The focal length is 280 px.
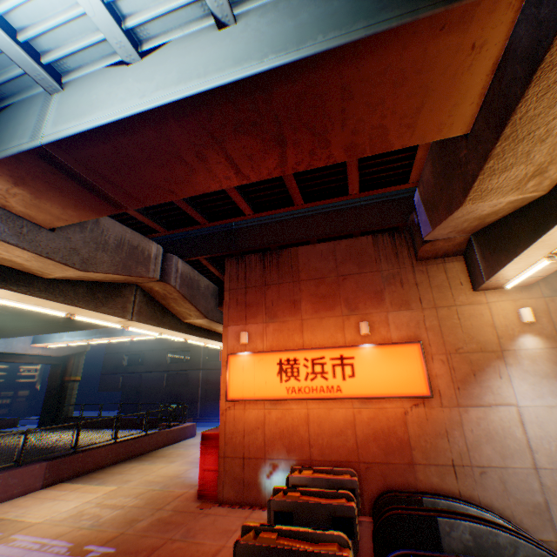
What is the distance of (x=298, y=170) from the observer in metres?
5.62

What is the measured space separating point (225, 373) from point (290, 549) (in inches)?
249

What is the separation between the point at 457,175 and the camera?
5473 millimetres

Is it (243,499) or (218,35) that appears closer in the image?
(218,35)

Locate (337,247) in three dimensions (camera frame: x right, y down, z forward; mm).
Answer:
(2301, -1210, 10906)

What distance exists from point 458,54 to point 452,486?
9.86 m

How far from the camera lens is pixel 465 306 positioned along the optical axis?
8.99 m

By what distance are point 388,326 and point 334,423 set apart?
3.62 meters

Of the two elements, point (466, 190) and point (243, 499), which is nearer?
point (466, 190)

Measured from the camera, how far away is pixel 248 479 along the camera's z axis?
9141mm

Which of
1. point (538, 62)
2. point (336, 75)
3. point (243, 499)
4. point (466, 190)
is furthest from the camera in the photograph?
point (243, 499)

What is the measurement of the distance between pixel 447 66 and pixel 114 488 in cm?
1563

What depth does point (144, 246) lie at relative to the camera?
10562mm

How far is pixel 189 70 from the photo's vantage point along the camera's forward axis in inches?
169

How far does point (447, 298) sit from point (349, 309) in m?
3.18

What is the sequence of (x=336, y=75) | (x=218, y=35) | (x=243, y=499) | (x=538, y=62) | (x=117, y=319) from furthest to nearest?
(x=117, y=319) → (x=243, y=499) → (x=218, y=35) → (x=336, y=75) → (x=538, y=62)

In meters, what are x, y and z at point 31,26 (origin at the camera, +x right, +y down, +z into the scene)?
(-4.04, -4.12, 4.56)

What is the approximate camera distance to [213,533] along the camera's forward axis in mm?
7258

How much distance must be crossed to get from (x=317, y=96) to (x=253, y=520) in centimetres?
1038

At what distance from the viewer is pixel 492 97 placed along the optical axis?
3.97 m

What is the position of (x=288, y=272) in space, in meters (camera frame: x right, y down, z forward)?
(0.40, -0.23, 11.15)

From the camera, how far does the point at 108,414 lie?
42.0m

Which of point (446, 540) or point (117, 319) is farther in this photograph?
point (117, 319)
